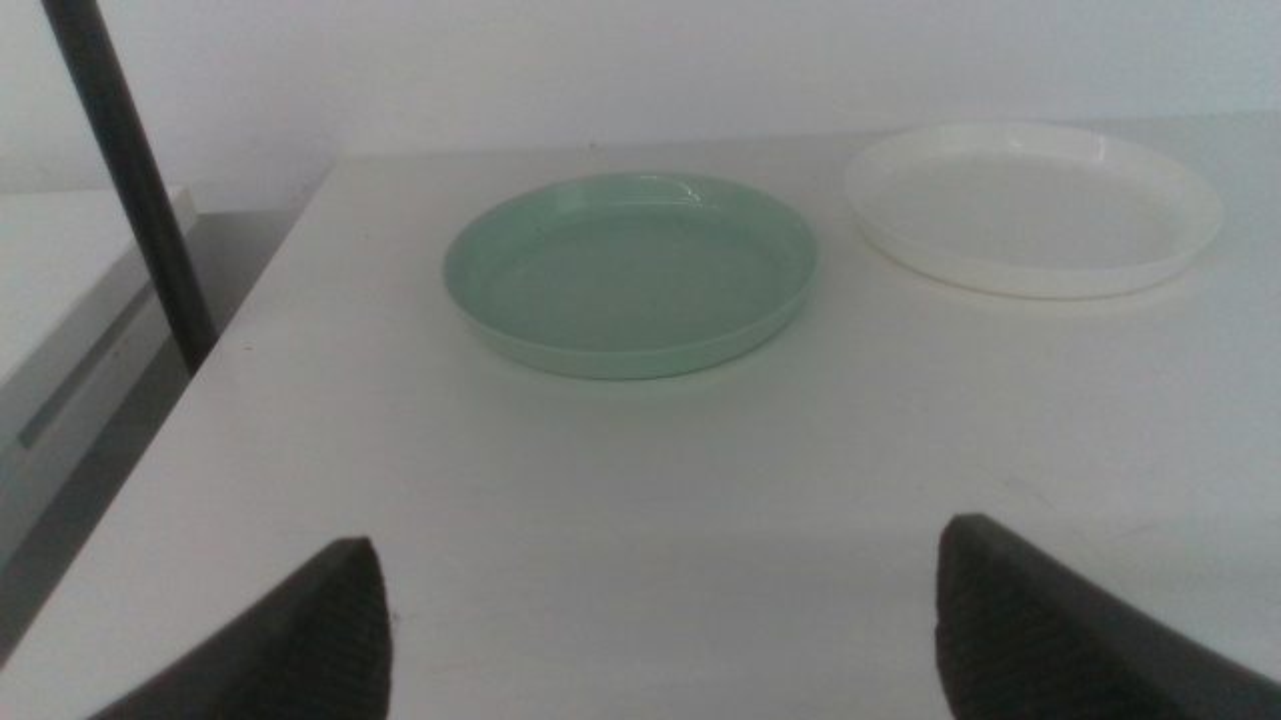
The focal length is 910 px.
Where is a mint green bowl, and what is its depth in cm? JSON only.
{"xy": [629, 273], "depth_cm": 47.7}
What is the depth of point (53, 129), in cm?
60.7
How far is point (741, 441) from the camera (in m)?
0.360
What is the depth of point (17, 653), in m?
0.290
